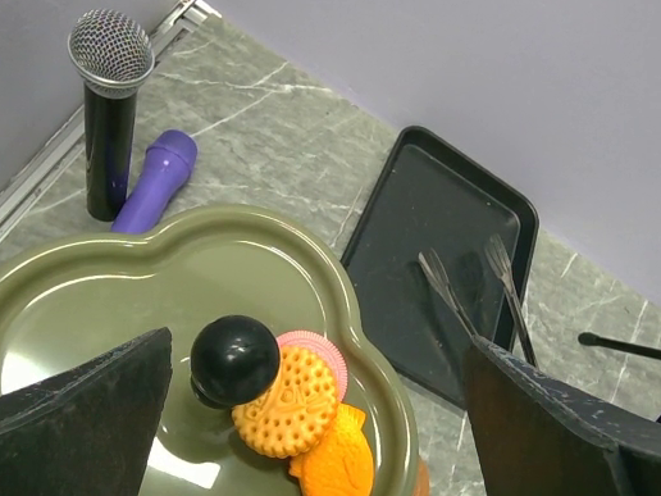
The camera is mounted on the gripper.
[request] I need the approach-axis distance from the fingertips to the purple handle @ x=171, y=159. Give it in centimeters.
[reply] ~33.0 centimetres
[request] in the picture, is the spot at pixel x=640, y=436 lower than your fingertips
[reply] yes
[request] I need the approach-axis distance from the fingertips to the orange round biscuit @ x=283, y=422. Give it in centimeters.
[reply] ~0.7 centimetres
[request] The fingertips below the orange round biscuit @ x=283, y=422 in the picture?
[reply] no
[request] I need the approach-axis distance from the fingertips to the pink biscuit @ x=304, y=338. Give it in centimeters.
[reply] ~5.5 centimetres
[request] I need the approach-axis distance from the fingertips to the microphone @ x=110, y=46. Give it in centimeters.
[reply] ~23.4 centimetres
